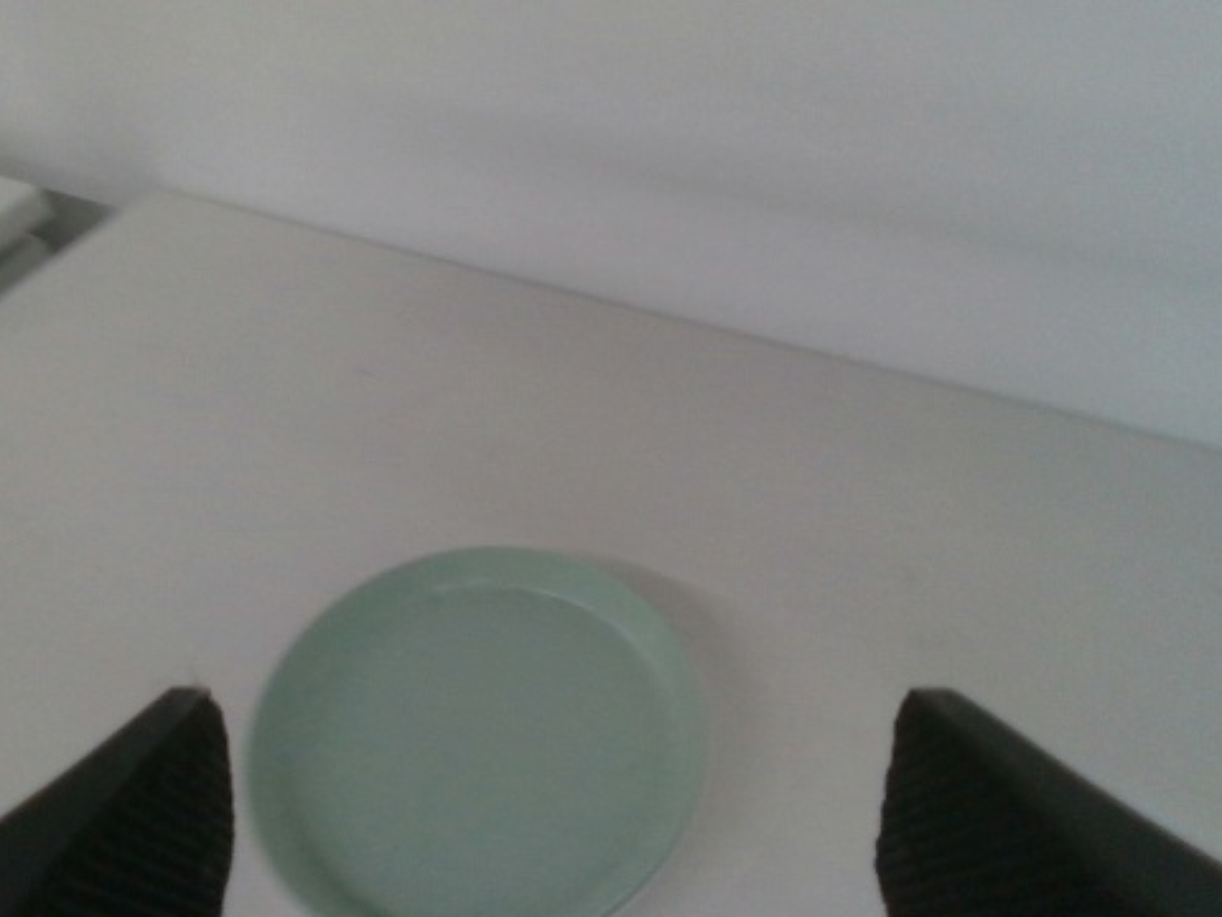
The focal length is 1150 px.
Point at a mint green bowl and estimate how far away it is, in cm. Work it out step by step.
Pixel: (479, 729)
Endpoints: (253, 732), (701, 732)
Size in pixels = 701 - 253 = 448 px
Real size ≈ 19.0 cm
Depth = focal length · real size / size in pixels = 1150 · 19.0 / 448 = 48.8 cm
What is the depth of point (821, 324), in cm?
64.3
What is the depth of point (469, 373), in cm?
65.4
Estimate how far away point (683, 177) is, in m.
0.628
